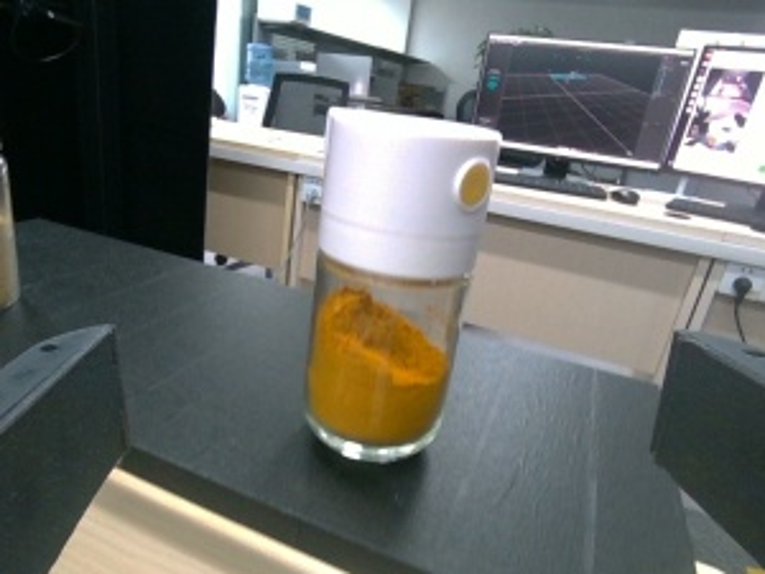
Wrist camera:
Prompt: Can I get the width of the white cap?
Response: About 60 mm across.

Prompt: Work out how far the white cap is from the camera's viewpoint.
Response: Maybe 195 mm.

